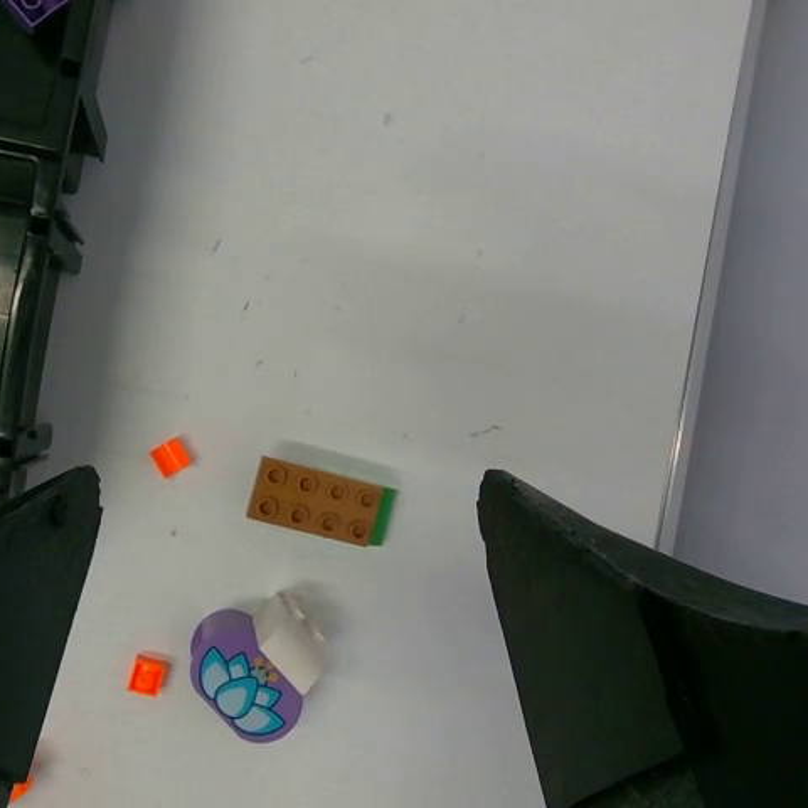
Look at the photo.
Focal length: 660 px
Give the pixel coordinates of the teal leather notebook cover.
No teal leather notebook cover in this image.
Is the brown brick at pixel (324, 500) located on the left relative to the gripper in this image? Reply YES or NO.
NO.
